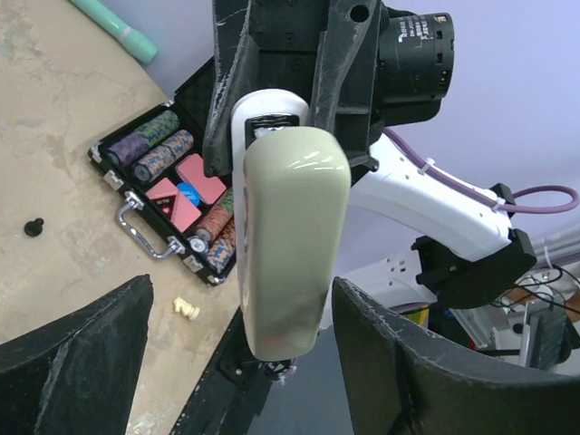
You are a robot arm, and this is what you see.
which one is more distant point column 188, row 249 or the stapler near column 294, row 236 Point column 188, row 249
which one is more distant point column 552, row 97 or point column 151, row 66 Point column 151, row 66
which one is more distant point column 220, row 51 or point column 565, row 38 Point column 565, row 38
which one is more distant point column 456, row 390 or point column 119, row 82 Point column 119, row 82
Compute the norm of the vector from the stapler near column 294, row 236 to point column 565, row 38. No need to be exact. Around 693 mm
